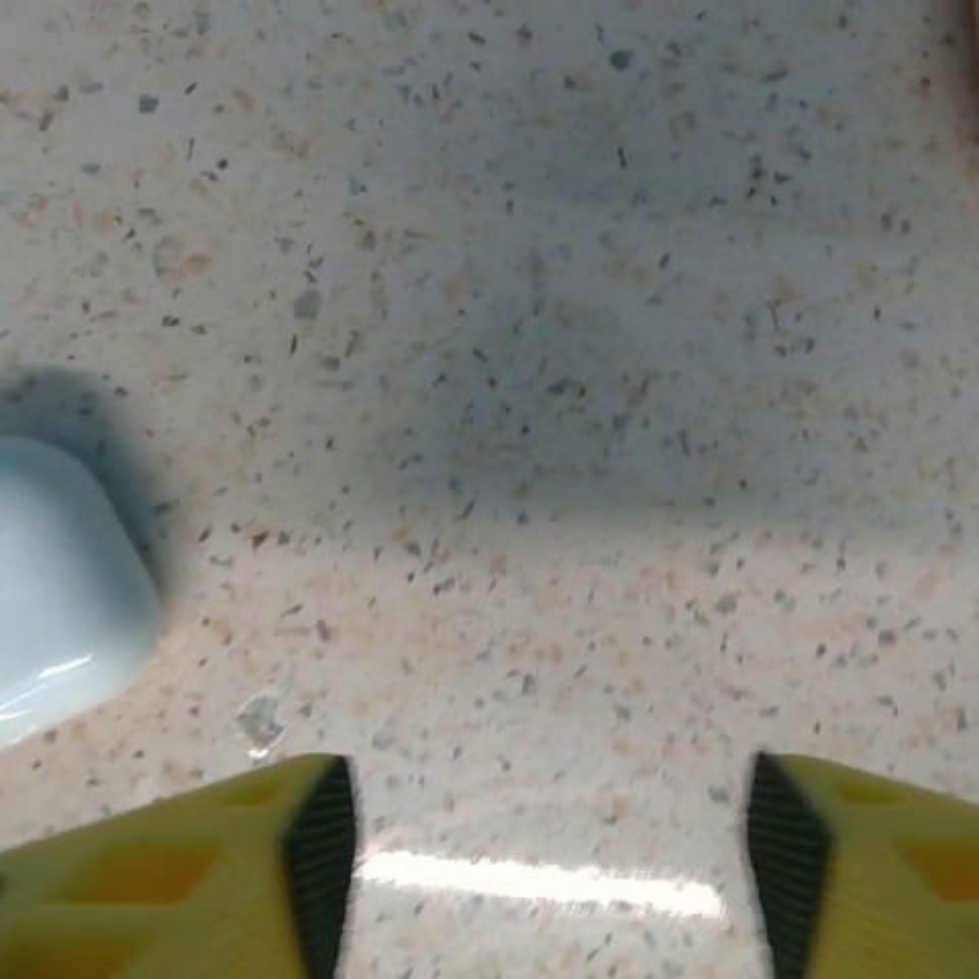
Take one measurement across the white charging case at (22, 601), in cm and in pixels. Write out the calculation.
True size ≈ 4.5 cm
Edge pixels: (22, 439), (22, 737)
Apparent size = 737 - 439 = 298 px
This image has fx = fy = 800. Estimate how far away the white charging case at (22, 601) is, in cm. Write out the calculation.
Distance from the camera = focal length × true size / apparent size = 800 × 4.5 / 298 = 12.1 cm
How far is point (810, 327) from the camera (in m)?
0.131
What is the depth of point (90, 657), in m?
0.118
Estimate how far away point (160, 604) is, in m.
0.134
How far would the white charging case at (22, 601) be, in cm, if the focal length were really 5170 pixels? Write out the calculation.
Distance from the camera = focal length × true size / apparent size = 5170 × 4.5 / 298 = 78.1 cm
